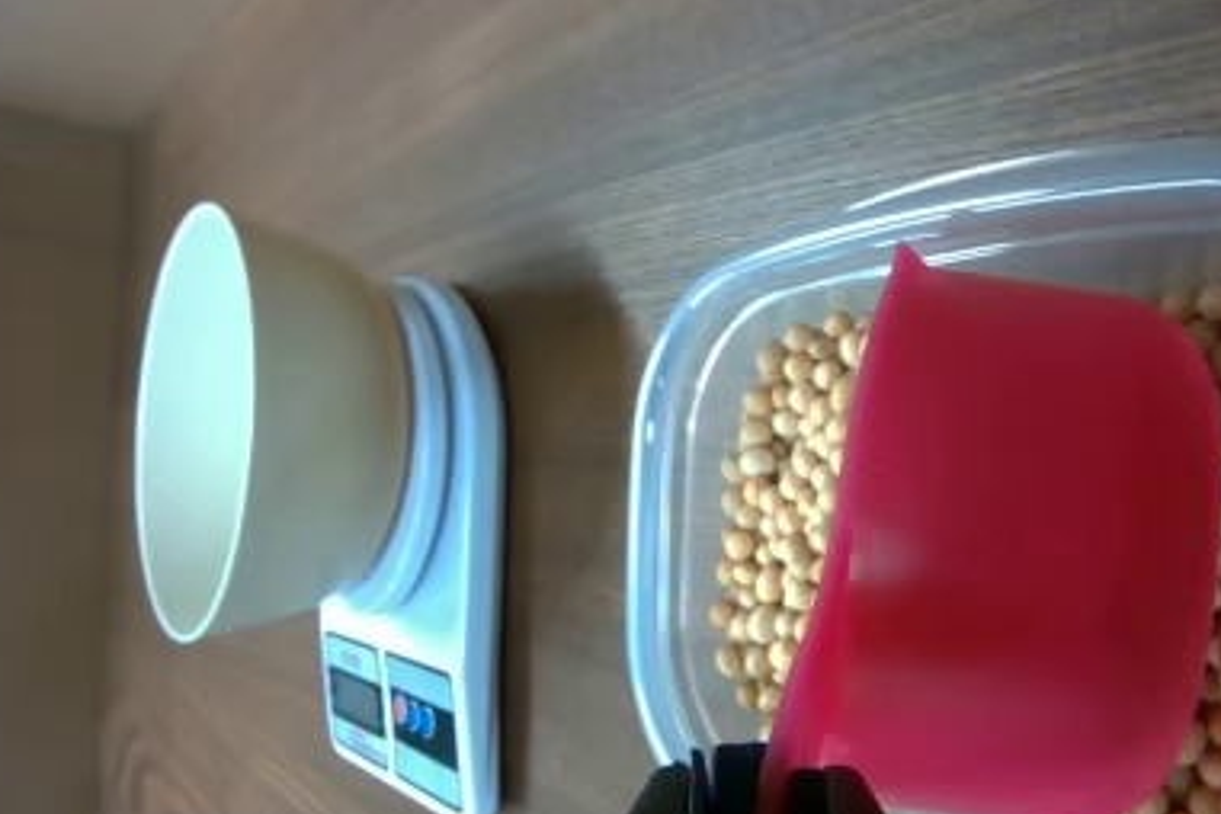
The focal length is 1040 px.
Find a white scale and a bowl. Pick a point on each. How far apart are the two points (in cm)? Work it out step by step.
White scale: pixel (411, 620), depth ~ 42.3 cm
Bowl: pixel (1152, 216), depth ~ 14.5 cm
Gap across the image ~ 22.4 cm
Depth gap = 42.3 - 14.5 = 27.8 cm
Straight-line distance = sqrt(gap across the image**2 + depth gap**2) = sqrt(22.4**2 + 27.8**2) = 35.7 cm
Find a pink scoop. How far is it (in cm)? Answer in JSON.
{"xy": [1004, 648], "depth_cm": 12.8}
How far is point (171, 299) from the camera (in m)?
0.439
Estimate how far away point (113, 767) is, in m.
0.967
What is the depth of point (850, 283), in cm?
19.5
